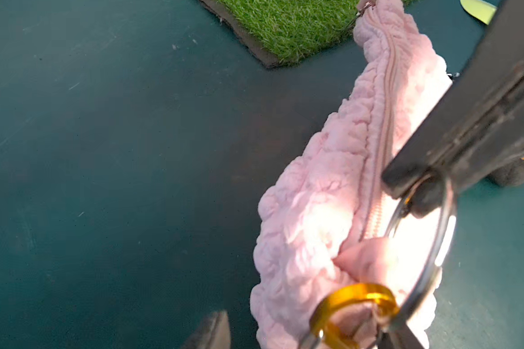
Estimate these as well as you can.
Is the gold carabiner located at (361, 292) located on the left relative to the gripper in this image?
No
